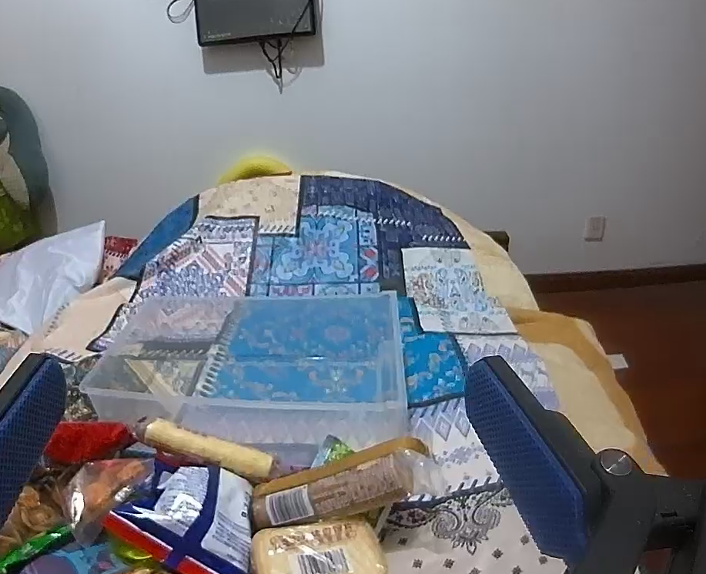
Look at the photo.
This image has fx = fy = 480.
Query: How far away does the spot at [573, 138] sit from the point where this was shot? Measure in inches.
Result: 60.0
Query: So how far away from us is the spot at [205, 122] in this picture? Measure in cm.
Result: 152.6
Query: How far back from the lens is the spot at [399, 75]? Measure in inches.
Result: 57.1
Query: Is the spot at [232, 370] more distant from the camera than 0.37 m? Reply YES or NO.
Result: YES
